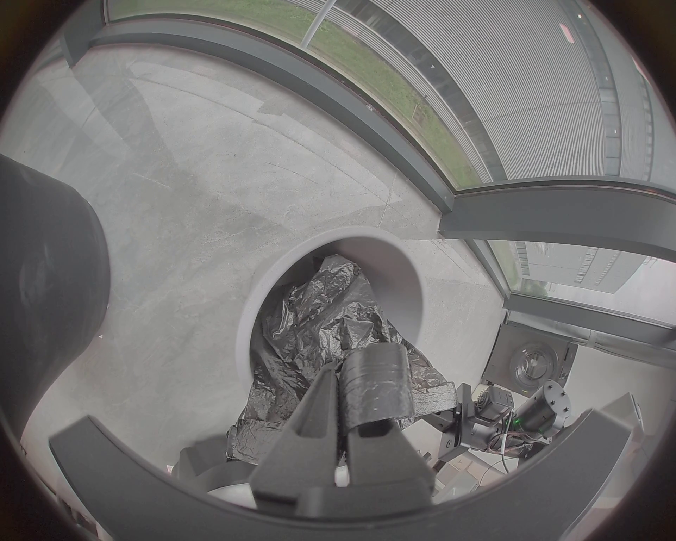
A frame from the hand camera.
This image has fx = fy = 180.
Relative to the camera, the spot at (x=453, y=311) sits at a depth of 0.730 m.
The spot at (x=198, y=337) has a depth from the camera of 0.293 m.
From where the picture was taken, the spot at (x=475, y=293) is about 0.836 m away.
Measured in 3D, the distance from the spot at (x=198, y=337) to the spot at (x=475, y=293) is 1.146 m.
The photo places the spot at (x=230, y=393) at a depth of 0.332 m.
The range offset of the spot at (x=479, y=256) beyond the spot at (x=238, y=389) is 0.421 m.
